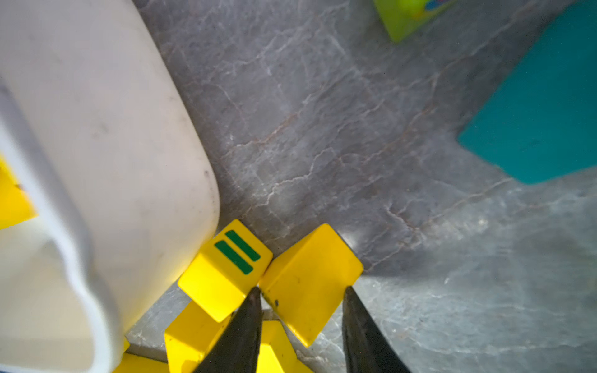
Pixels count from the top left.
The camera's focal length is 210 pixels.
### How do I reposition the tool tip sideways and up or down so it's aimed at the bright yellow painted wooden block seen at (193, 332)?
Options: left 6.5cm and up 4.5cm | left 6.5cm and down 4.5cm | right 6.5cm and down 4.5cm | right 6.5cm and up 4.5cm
left 6.5cm and down 4.5cm

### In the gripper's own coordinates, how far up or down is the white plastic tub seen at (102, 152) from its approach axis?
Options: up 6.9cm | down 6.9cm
up 6.9cm

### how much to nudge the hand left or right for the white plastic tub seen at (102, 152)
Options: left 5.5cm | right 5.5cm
left 5.5cm

